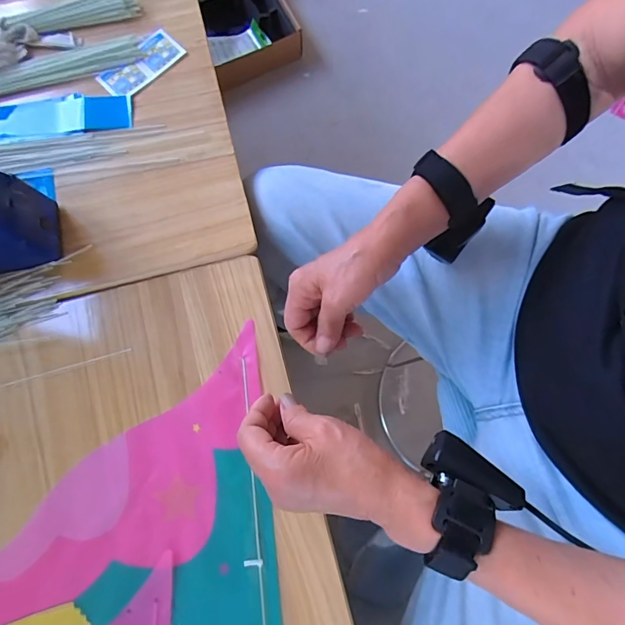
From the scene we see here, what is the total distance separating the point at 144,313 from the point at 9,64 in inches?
13.35

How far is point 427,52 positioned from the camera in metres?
1.106

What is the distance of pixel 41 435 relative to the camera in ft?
1.261

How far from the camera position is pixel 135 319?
411 mm

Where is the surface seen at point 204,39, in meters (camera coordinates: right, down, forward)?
(-0.128, -0.322, 0.474)

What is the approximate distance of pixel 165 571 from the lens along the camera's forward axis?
0.361m

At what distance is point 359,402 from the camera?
895mm

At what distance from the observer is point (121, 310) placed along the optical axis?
41.4 centimetres

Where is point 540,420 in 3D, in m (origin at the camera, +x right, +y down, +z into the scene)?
(0.188, 0.089, 0.328)

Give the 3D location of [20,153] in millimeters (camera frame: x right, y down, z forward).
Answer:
(-323, -176, 443)

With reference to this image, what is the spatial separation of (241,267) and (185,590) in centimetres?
31.0

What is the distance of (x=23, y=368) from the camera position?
39.8 centimetres

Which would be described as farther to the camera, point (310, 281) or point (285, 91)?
point (285, 91)

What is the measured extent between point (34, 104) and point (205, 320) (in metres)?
0.326

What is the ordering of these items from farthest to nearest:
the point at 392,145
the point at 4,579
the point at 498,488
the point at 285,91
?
the point at 392,145 → the point at 285,91 → the point at 4,579 → the point at 498,488

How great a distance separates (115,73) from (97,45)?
46 millimetres

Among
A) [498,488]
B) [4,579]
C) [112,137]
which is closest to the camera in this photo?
[498,488]

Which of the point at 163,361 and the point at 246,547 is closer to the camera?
the point at 246,547

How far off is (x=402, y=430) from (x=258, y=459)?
655 millimetres

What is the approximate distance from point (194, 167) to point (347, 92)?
782mm

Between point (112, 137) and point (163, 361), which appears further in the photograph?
point (112, 137)

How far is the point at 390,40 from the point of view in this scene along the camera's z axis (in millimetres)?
1076

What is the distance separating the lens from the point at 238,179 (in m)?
0.440
